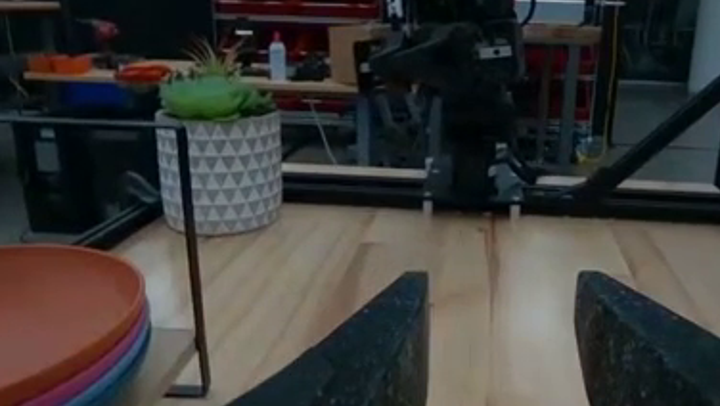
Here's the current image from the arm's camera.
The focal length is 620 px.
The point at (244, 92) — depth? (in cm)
approximately 69.8 centimeters
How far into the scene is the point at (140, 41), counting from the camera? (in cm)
approximately 388.9 centimeters
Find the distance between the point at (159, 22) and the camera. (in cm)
approximately 386.7 centimeters
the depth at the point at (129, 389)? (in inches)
approximately 13.6 inches
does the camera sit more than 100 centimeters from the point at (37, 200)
yes
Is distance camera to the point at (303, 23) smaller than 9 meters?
yes
